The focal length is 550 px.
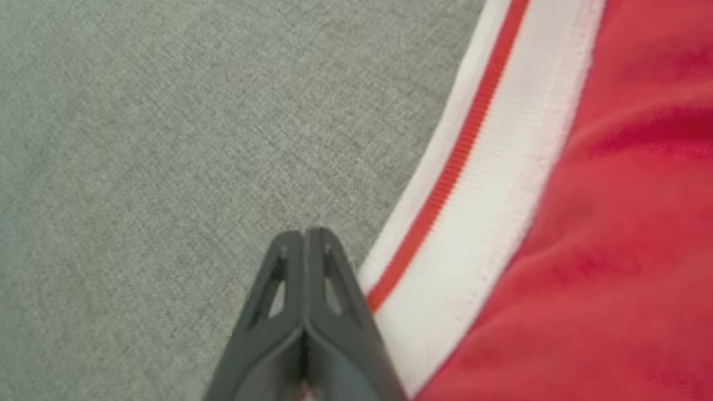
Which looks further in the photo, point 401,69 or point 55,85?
point 55,85

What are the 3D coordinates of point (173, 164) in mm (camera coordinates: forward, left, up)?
(150, 52, 10)

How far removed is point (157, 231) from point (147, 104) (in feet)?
0.157

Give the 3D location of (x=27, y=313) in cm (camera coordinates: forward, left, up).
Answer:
(14.6, 9.4, -3.2)

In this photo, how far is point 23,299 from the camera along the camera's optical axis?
0.487ft

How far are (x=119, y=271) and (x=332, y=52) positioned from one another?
0.271ft

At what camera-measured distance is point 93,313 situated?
13.7cm

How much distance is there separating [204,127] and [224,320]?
2.31 inches

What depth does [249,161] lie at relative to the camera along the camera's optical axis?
141 millimetres

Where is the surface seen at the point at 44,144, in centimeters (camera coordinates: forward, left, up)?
(17.6, 10.7, 1.9)

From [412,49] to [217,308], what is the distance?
0.265ft

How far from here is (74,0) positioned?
216mm

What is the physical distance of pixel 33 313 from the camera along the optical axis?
0.475ft

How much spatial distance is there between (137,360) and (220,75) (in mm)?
85

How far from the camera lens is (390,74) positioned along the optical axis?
14.1 centimetres

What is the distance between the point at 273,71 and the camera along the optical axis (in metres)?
0.155

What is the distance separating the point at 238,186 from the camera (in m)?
0.138

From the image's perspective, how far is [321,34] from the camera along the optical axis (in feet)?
0.514
